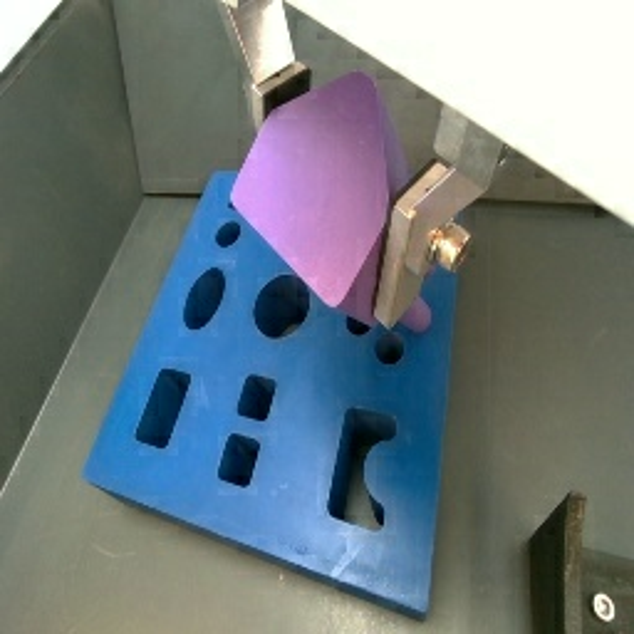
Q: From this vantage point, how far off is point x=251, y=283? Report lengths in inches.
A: 11.9 inches.
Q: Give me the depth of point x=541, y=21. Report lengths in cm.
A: 6.1 centimeters.
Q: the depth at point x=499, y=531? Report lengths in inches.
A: 9.3 inches.
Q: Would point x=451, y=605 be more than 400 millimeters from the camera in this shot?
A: Nope.
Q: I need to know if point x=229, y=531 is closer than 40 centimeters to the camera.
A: Yep.
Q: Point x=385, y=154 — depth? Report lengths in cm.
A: 12.4 centimeters.
